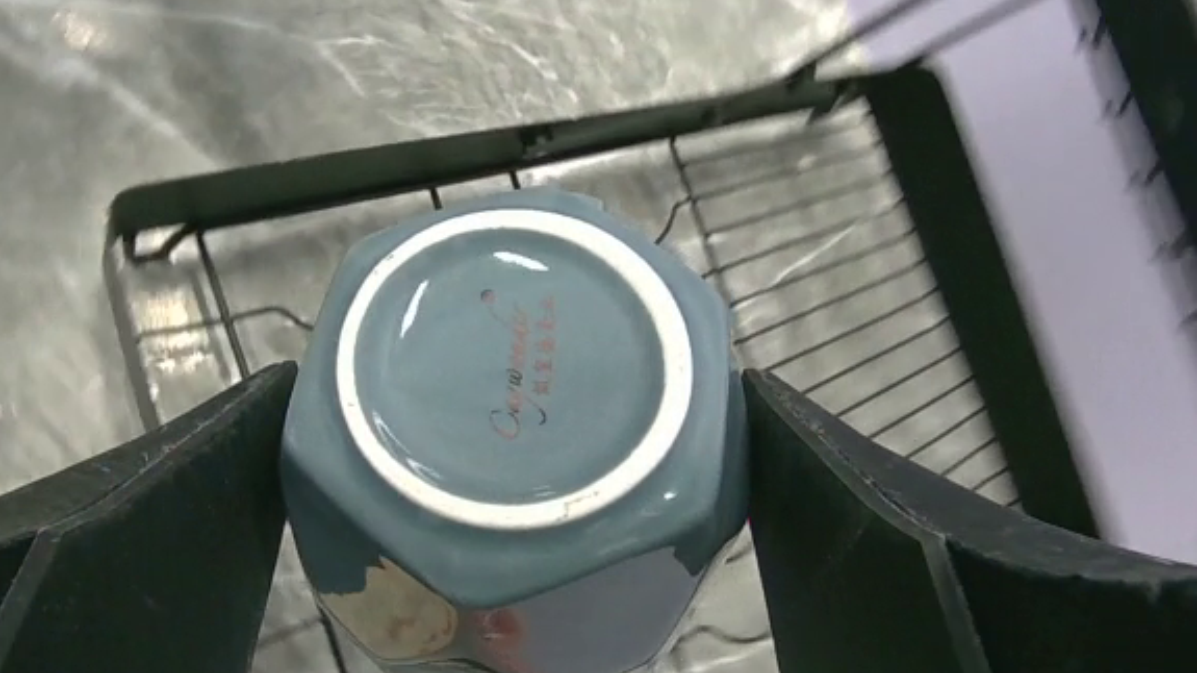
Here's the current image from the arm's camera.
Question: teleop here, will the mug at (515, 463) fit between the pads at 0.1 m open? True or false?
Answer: true

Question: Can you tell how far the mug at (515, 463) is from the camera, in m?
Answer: about 0.103 m

